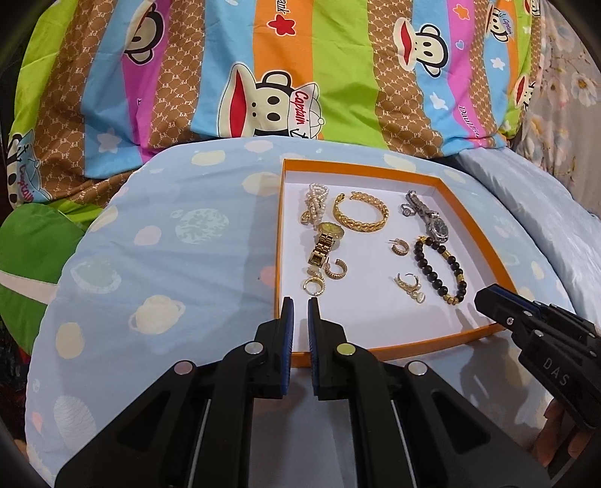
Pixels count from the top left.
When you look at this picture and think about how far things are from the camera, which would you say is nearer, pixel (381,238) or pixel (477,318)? pixel (477,318)
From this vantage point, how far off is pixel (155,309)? 137 millimetres
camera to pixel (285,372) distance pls 70 millimetres
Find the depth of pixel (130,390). 92 millimetres
